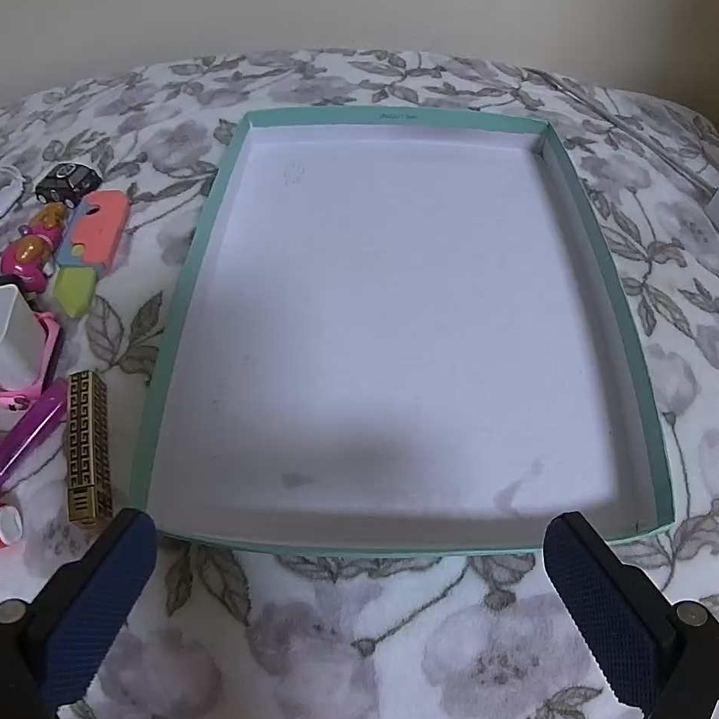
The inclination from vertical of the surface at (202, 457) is 90°.
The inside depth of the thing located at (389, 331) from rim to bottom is 2 cm.
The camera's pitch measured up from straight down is 30°.
